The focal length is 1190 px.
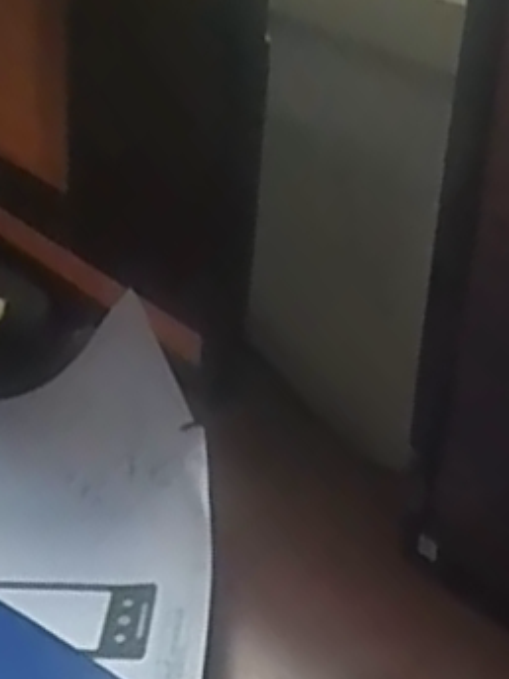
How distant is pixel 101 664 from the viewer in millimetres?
573

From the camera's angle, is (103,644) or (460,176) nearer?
(460,176)

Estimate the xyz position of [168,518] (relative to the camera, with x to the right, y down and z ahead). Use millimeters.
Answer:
(-48, 100, 658)

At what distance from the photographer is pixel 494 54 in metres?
0.452

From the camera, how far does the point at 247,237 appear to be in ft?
2.155

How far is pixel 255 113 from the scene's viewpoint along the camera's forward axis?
0.615 m

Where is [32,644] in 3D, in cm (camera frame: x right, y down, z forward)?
(-11.3, 15.6, 59.4)

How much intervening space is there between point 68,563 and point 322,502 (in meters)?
0.177

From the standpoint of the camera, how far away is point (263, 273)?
0.675 metres

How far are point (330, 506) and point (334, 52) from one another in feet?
0.896

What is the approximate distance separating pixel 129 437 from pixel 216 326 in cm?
9.1

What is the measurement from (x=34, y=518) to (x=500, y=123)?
1.172 feet

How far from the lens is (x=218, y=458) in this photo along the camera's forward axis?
2.320 ft

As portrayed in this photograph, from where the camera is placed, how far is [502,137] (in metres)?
0.460

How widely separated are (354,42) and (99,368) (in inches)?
9.85

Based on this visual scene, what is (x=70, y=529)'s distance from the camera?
0.664m

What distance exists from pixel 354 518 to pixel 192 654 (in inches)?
7.41

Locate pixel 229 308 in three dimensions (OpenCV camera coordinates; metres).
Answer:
(-0.014, -0.017, 0.674)

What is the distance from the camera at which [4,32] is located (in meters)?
0.765
